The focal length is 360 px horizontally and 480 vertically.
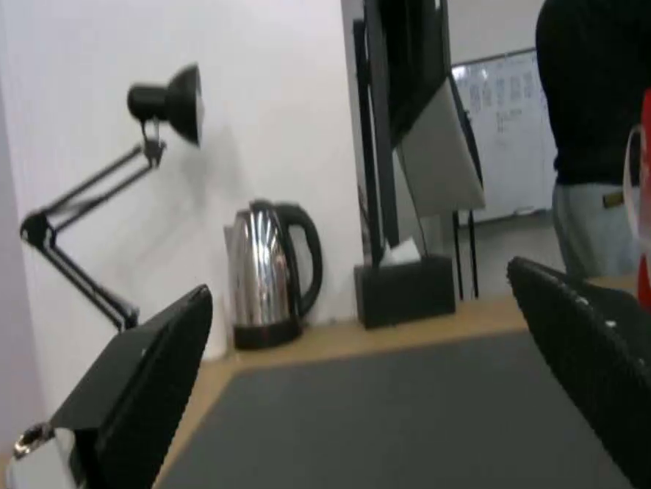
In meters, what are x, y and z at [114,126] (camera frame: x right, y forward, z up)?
(-0.505, 0.856, 0.211)

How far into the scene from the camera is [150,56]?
84.6cm

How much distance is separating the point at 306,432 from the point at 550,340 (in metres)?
0.340

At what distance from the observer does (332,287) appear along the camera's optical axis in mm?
870

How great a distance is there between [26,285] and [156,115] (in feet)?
1.720

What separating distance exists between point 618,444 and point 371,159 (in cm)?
103.5

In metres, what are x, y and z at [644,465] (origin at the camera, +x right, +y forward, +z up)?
(0.065, 0.072, -0.034)

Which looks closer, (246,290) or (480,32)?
(246,290)

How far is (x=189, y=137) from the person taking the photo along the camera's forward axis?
2.241 ft

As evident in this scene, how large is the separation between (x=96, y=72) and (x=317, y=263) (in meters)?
0.627

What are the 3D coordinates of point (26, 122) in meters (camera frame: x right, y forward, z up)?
(-0.713, 0.853, 0.218)

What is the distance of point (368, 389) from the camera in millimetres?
482

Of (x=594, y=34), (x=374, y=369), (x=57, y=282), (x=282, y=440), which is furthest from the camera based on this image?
(x=594, y=34)

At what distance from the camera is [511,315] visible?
713 mm

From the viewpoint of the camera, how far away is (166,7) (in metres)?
0.839

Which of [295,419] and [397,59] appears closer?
[295,419]

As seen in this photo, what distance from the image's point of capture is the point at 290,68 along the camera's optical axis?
2.775 ft

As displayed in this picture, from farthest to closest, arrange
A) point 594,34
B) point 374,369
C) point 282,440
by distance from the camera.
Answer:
point 594,34, point 374,369, point 282,440

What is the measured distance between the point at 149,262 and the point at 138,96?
336mm

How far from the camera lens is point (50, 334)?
88.5cm

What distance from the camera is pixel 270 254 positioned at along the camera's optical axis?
736 millimetres

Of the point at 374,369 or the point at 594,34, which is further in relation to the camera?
the point at 594,34

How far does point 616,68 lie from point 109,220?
1.433 m
